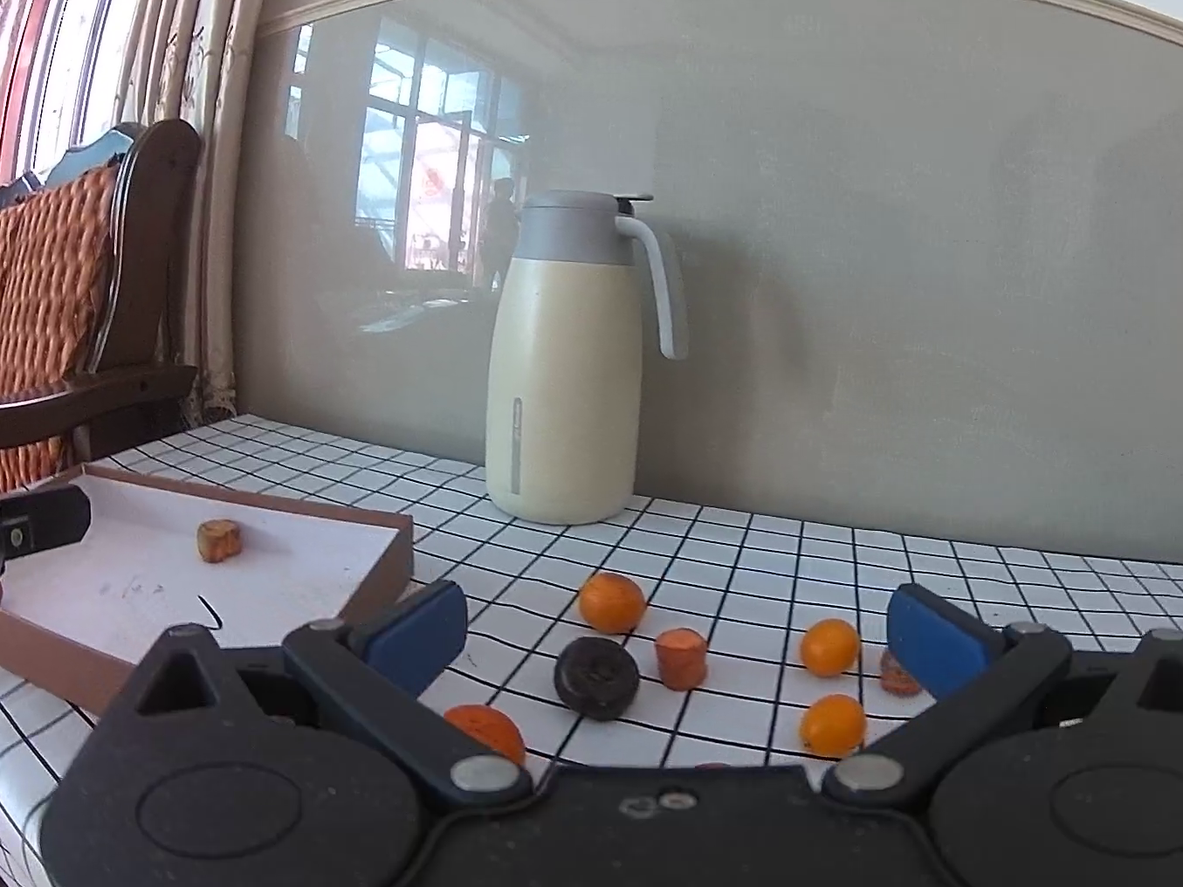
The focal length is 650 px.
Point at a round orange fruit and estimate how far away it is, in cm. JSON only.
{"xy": [611, 602], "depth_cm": 37.4}
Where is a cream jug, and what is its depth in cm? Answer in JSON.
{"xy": [563, 364], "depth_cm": 50.2}
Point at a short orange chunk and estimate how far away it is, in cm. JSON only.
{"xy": [679, 657], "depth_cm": 33.3}
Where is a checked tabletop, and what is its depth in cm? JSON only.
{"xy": [1044, 592], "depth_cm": 47.0}
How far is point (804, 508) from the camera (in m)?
0.621
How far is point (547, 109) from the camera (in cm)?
59.9
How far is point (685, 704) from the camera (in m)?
0.324
